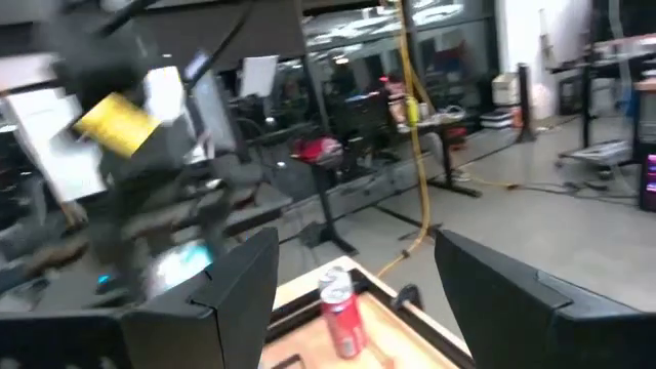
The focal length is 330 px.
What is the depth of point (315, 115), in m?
3.495
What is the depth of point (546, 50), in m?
4.296
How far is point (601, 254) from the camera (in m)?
2.012
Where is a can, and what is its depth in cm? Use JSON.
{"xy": [340, 311], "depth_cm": 57.6}
